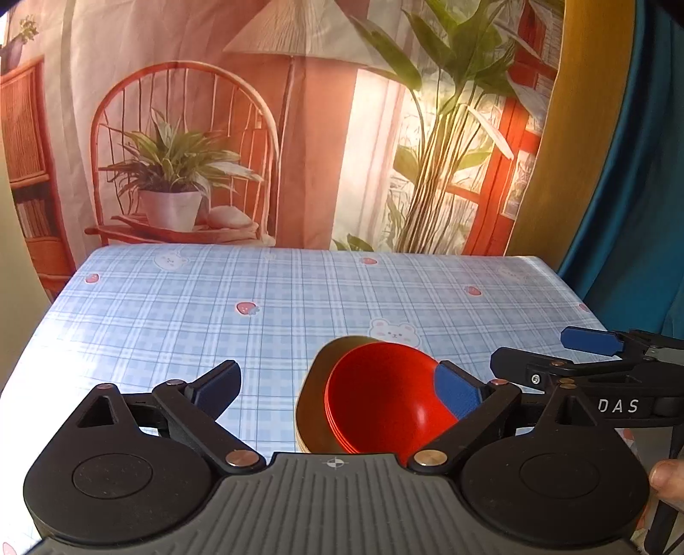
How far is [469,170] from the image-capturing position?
0.52m

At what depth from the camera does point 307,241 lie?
2.033 feet

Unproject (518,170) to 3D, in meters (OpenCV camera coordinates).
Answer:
(0.354, -0.216, 0.512)

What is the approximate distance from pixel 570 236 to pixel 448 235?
384 millimetres

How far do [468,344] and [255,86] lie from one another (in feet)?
1.60

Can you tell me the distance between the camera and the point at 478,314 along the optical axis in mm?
426

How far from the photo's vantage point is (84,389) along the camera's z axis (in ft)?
0.81

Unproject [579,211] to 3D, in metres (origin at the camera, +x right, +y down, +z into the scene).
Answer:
(0.612, -0.179, 0.605)

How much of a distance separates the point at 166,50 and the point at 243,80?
0.15m

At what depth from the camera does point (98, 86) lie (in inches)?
14.47

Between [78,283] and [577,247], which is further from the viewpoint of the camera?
[577,247]

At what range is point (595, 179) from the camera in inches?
21.36

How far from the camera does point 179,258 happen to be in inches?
17.83

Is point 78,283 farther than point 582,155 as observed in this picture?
No

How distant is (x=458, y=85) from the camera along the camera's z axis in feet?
1.40

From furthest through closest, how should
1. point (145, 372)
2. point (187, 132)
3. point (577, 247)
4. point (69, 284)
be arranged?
1. point (577, 247)
2. point (187, 132)
3. point (69, 284)
4. point (145, 372)

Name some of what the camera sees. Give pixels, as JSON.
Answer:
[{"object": "blue curtain", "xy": [633, 214]}, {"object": "olive-green bowl", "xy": [312, 393]}, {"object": "red bowl", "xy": [381, 401]}]

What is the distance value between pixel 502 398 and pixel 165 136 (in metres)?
0.58
